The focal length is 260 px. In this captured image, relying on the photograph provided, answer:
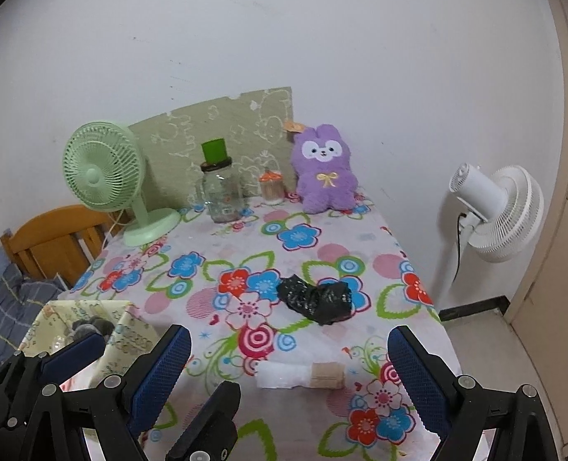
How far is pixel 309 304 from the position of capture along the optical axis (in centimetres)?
30.8

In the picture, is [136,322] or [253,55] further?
[253,55]

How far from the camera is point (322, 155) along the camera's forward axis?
546 mm

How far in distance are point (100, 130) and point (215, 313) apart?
0.43 m

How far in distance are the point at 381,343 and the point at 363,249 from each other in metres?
0.19

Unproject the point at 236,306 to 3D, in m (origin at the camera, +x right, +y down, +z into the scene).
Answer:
(-0.068, 0.107, 0.345)

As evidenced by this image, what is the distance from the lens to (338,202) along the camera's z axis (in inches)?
21.46

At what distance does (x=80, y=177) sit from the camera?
41.5cm

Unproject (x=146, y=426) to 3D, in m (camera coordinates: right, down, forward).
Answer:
(-0.046, 0.063, 0.056)

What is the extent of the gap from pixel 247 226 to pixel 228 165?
14.0 centimetres

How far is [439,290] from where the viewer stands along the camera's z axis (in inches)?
34.93

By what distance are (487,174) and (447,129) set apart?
23.7 centimetres

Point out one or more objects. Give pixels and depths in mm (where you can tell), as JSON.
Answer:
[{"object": "crumpled black plastic bag", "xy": [316, 299], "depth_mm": 307}, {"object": "green cap", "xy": [214, 151], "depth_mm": 514}, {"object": "white floor fan", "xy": [498, 210], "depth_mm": 484}, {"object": "green desk fan", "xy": [104, 173], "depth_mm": 422}, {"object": "yellow fabric box", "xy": [84, 330]}, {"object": "purple plush bunny", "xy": [324, 168], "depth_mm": 539}]

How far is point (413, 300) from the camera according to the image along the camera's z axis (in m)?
0.31

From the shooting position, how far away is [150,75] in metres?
0.52

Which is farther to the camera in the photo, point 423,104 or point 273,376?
point 423,104

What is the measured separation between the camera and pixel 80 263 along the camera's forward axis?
0.78 m

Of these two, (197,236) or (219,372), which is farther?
(197,236)
